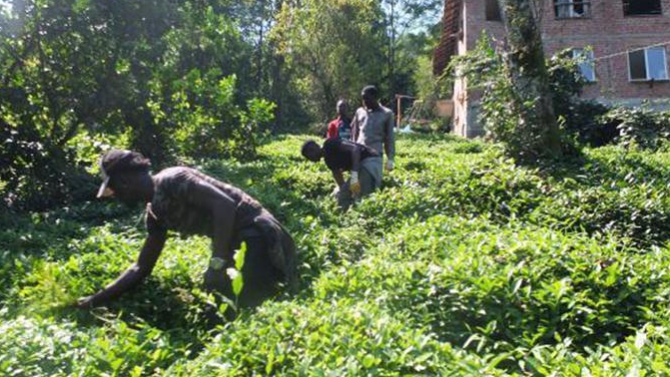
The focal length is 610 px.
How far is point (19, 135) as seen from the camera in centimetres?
899

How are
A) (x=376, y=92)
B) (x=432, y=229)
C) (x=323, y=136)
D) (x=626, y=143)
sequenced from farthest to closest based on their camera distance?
(x=323, y=136) > (x=626, y=143) > (x=376, y=92) > (x=432, y=229)

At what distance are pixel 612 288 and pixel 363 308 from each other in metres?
1.67

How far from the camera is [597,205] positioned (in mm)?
6242

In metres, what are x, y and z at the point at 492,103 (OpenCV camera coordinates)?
(2.30, -1.24, 8.87)

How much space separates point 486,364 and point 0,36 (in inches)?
352

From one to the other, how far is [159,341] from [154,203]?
1.07 meters

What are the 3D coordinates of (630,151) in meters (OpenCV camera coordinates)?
(5.34, -0.68, 10.97)

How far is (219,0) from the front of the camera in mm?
13048

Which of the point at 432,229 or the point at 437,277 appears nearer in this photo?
the point at 437,277

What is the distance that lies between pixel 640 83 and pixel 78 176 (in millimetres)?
21403

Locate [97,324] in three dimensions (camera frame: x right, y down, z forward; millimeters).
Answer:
(-1493, 856, 3803)

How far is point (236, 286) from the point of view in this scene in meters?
3.03

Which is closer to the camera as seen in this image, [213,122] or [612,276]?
[612,276]

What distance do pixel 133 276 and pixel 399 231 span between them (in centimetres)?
271

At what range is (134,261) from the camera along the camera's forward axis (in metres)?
4.94

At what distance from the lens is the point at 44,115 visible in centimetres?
972

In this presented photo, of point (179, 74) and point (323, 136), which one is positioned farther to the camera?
point (323, 136)

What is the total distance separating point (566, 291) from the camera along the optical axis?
3.81m

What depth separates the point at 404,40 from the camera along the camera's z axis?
148 feet

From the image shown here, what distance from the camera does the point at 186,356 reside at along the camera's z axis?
3358 mm

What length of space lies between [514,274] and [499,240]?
0.72m

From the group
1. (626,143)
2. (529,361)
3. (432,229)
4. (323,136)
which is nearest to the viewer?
(529,361)
